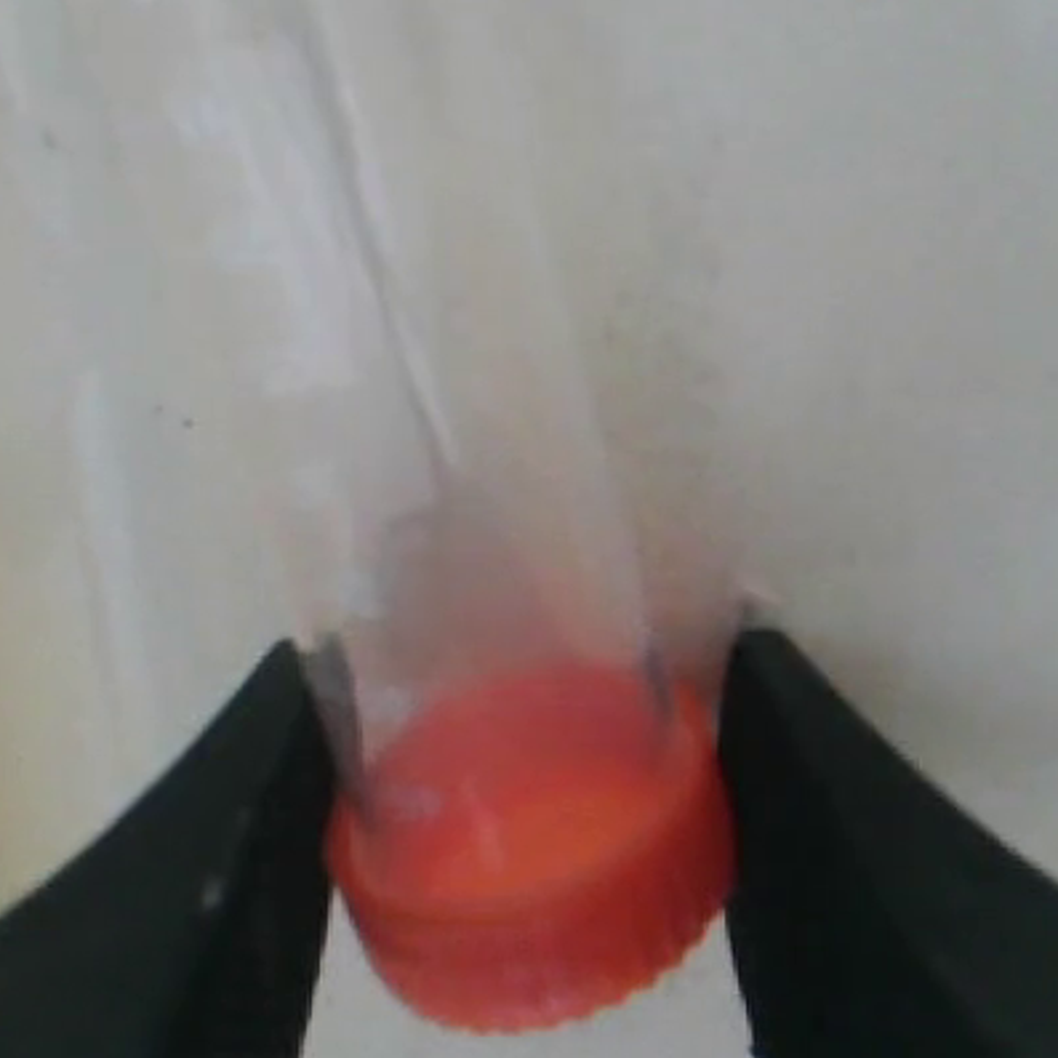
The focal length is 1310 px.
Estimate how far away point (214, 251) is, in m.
0.109
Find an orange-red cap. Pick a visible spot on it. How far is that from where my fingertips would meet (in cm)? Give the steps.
Where the fingertips would meet: at (520, 734), depth ≈ 12.0 cm
Orange-red cap: at (534, 864), depth ≈ 9.5 cm
Ahead = object depth − fingertip depth = 9.5 − 12.0 = -2.5 cm
Right of the fingertips ≈ 0.1 cm
Down from the fingertips ≈ 0.3 cm
Distance = √(ahead² + right² + down²) = √((-2.5)² + 0.1² + 0.3²) = 2.5 cm
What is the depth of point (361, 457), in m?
0.114
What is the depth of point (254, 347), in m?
0.112
